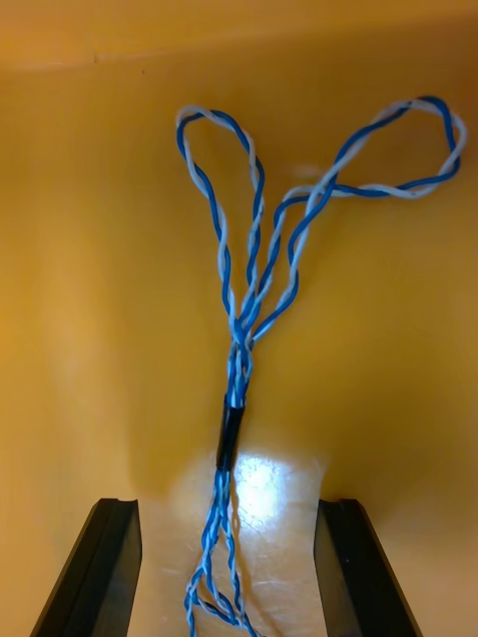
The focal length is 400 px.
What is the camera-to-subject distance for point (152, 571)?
0.119 m

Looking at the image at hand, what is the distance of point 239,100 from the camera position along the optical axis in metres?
0.082

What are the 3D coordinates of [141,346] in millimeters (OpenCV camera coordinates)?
(-25, 7, 101)

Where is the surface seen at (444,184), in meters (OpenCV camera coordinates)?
(0.040, -0.026, 0.078)

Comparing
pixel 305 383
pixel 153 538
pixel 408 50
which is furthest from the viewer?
pixel 153 538

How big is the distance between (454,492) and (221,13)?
4.58 inches

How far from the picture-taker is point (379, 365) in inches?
3.53

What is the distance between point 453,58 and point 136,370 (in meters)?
0.095

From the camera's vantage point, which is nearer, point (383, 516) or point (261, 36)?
point (261, 36)

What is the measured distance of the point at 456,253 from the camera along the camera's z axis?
80 mm

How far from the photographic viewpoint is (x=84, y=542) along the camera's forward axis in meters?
0.087

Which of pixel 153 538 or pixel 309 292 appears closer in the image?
pixel 309 292

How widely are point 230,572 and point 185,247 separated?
93 millimetres

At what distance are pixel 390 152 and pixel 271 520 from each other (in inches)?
3.70

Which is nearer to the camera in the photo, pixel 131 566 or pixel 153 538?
pixel 131 566

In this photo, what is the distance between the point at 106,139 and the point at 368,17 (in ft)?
0.193

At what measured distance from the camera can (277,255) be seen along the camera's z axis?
8.8cm

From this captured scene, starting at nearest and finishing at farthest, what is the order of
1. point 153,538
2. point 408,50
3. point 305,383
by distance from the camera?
point 408,50 < point 305,383 < point 153,538

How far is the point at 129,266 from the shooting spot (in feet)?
0.317

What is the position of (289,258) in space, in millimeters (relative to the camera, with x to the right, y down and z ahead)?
(11, -13, 88)

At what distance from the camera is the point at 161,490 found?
0.111 metres

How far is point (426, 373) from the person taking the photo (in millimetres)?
88

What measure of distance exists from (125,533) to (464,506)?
80 mm
